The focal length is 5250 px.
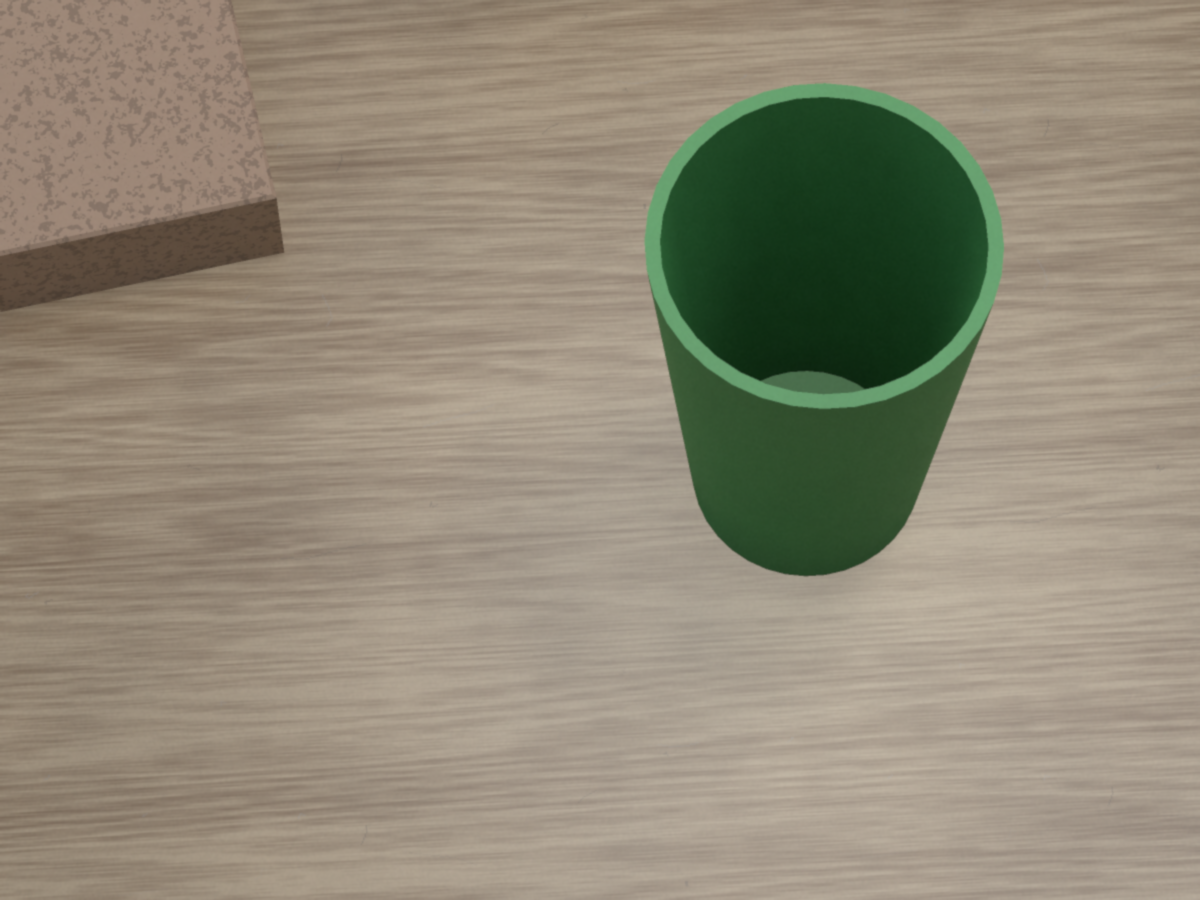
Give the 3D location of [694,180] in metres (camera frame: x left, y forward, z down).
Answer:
(-0.019, 1.031, -0.053)

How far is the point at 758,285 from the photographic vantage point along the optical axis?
1.087m

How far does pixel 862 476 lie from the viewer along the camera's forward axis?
3.435 ft

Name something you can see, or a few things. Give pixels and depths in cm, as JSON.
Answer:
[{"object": "cup", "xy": [818, 299], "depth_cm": 109.6}]

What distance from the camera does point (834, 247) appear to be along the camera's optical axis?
1.077 m

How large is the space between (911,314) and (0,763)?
0.693 feet

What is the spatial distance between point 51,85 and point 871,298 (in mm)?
183

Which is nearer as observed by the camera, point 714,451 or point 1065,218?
point 714,451

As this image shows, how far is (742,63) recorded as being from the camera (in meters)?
1.157

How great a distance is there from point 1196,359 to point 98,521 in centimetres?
23.8

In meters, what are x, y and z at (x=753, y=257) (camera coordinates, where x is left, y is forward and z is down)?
(-0.031, 1.076, -0.039)

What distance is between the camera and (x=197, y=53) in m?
1.126

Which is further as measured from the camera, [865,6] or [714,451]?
[865,6]

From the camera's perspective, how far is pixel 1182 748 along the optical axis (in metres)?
1.094

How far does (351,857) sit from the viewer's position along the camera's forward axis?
3.562 ft

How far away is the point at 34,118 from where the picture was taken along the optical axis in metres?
1.121

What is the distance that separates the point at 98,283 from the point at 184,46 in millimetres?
54
